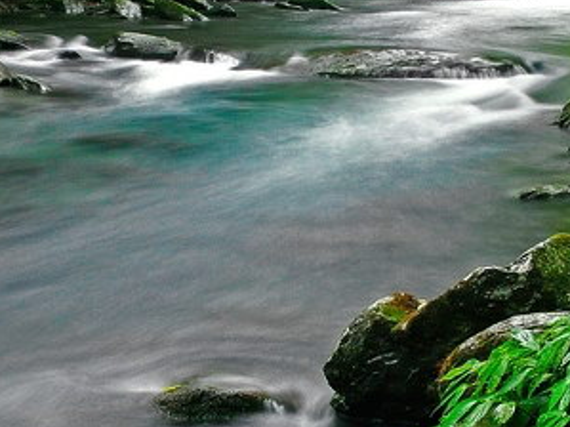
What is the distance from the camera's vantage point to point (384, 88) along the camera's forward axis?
38.1 feet

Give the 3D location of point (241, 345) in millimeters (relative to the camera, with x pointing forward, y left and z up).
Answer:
(4825, 208, -621)

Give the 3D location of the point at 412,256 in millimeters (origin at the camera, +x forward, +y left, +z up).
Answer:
(6130, -739, -254)

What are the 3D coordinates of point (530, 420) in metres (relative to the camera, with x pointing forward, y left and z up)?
(2.90, -0.67, -0.57)

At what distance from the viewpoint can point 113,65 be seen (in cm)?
1291

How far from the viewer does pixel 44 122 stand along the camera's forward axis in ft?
31.8

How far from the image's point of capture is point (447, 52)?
43.9 ft

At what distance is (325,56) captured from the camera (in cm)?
1302

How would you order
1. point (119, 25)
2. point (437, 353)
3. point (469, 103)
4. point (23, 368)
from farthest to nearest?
1. point (119, 25)
2. point (469, 103)
3. point (23, 368)
4. point (437, 353)

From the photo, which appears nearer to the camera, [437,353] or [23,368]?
[437,353]

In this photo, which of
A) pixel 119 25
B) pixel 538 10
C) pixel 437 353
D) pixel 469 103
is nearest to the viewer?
pixel 437 353

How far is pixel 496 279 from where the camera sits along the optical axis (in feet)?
12.3

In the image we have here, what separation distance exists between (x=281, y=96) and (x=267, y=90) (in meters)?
0.38

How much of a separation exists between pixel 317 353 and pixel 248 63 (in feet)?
28.9

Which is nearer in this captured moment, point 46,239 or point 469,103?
point 46,239

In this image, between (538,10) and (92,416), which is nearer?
(92,416)

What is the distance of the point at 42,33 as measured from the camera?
1468cm

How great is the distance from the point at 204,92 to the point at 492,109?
315 centimetres

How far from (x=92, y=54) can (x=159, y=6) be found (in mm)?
4065

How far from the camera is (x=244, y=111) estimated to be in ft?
34.6

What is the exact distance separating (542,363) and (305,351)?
197cm

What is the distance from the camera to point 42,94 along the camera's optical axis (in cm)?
1096

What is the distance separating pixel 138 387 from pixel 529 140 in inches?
222
